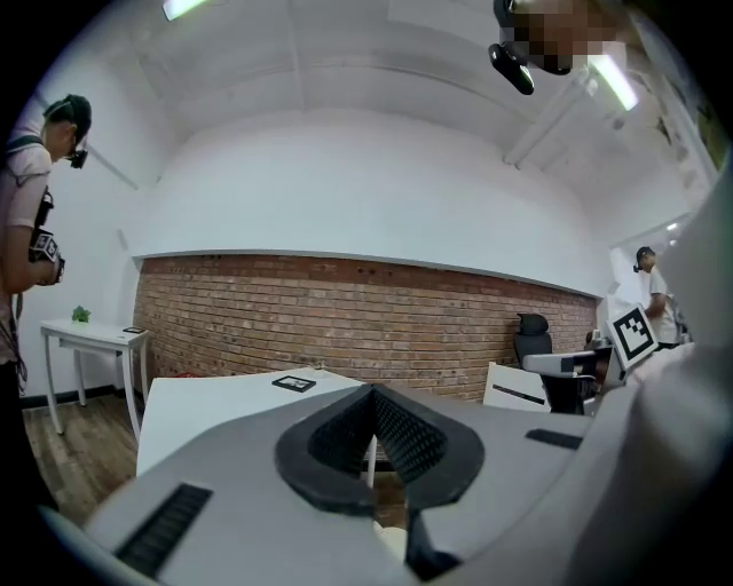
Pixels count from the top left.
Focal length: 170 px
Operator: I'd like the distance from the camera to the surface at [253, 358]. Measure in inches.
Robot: approximately 37.9 in
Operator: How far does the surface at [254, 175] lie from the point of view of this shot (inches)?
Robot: approximately 40.5 in
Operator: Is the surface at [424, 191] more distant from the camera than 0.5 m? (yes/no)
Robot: yes
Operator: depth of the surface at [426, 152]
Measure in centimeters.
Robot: approximately 118.0 cm
